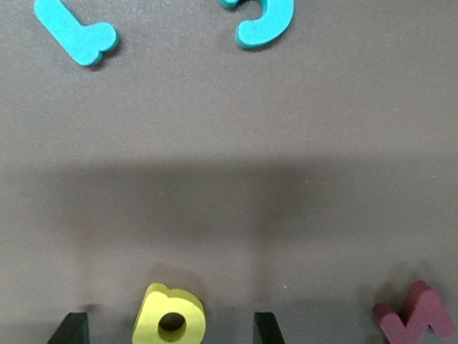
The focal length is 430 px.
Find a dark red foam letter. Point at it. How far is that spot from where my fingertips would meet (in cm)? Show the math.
Where the fingertips would meet: pixel (170, 332), depth ~ 16.4 cm
Dark red foam letter: pixel (414, 319), depth ~ 15.8 cm
Forward = object depth - fingertip depth = 15.8 - 16.4 = -0.6 cm
Right of the fingertips ~ 9.1 cm
Down from the fingertips ~ -0.7 cm
Distance = sqrt(forward**2 + right**2 + down**2) = sqrt((-0.6)**2 + 9.1**2 + (-0.7)**2) = 9.1 cm
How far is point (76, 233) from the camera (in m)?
0.156
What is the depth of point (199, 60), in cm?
14.5
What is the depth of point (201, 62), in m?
0.145
